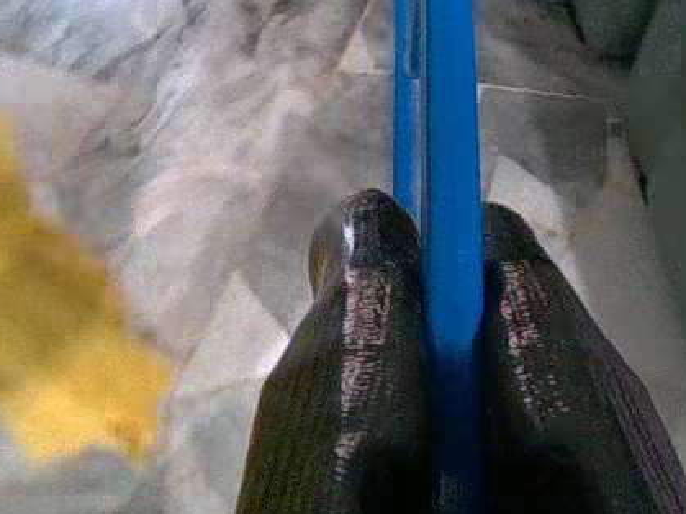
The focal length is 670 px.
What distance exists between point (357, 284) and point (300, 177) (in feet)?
3.05

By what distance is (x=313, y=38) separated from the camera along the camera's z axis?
1141 millimetres

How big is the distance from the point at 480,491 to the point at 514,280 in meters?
0.02

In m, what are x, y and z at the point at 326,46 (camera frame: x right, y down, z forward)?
(-0.028, -0.365, 1.133)

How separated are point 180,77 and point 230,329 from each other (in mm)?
452

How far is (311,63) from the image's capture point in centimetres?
111.0

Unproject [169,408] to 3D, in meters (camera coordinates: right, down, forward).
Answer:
(-0.206, 0.179, 0.819)

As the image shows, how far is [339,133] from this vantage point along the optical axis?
3.399ft

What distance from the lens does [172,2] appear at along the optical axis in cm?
116.9

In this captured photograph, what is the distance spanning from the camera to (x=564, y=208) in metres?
0.98

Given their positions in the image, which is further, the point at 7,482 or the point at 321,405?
the point at 7,482

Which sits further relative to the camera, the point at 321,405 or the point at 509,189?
the point at 509,189

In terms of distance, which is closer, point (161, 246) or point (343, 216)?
point (343, 216)

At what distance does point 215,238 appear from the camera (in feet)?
3.06

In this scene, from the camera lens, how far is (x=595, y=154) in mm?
1040

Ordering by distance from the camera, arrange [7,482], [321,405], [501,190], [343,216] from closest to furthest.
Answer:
[321,405] → [343,216] → [7,482] → [501,190]

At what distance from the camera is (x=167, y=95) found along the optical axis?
105.5 centimetres

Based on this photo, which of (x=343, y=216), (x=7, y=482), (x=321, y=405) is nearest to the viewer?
(x=321, y=405)

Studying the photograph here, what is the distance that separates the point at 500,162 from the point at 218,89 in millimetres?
465

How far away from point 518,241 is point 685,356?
0.92 meters

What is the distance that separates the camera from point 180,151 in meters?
1.00

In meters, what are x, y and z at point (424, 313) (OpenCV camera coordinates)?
(0.008, 0.006, 0.068)

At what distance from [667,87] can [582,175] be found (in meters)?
0.20
